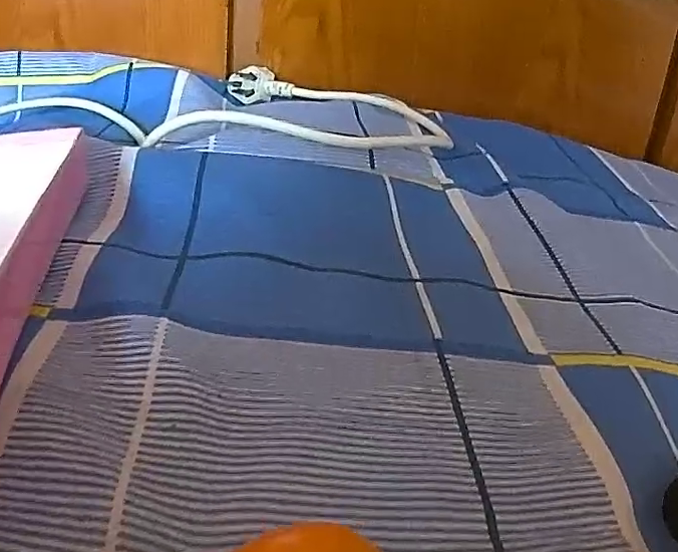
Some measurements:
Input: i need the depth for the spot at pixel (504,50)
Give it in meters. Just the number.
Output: 0.489
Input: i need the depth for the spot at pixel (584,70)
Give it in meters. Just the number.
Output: 0.501
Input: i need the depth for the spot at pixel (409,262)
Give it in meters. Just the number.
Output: 0.265
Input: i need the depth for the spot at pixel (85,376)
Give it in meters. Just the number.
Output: 0.169
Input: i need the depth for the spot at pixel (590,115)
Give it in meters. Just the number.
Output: 0.523
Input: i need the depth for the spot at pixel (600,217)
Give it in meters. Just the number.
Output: 0.360
